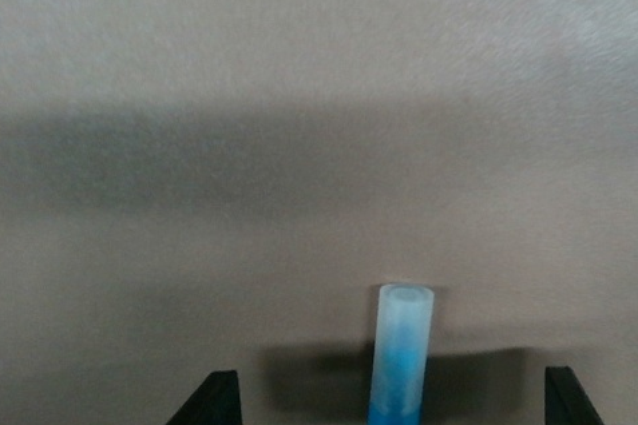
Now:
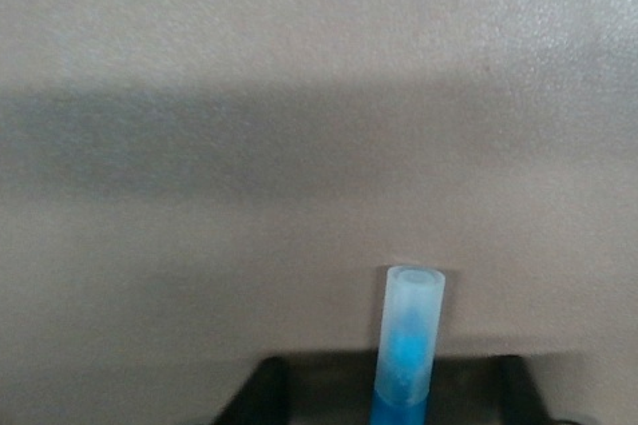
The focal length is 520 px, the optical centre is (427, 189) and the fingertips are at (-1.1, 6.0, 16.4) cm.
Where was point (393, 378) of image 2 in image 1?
[388, 389]
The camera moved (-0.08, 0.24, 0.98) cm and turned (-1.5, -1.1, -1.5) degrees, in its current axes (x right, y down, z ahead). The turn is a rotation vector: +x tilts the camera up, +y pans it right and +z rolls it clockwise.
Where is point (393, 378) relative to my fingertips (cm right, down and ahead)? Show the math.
Same point in image 1: (388, 389)
Lens distortion: small
Without the rotation = (388, 389) rotated by (1.5, 1.1, 1.5) degrees = (393, 372)
Parallax in y = 372 - 378 = -6 px, too small to triangulate
Estimated depth ≈ 13.5 cm
Right of the camera = (x - centre x) * depth / focal length = (393 - 427) * 13.5 / 520 = -0.9 cm
Down from the camera = (y - centre y) * depth / focal length = (378 - 189) * 13.5 / 520 = 4.9 cm
Offset = (right, down, depth) - fingertips = (-0.9, 4.9, 13.5) - (-1.1, 6.0, 16.4) = (0.2, -1.1, -2.9) cm
If I closed now, would that point be between the fingertips? maybe
